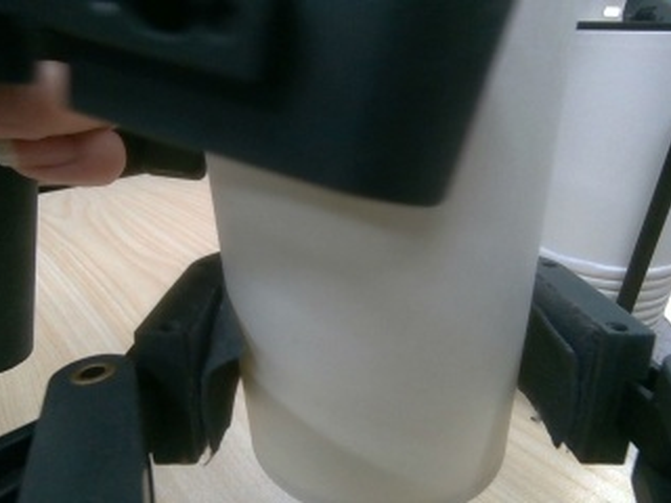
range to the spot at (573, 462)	17.1 centimeters
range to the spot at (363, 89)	4.2 centimeters
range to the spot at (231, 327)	7.1 centimeters
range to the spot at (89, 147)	10.4 centimeters
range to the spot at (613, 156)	17.6 centimeters
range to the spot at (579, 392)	6.8 centimeters
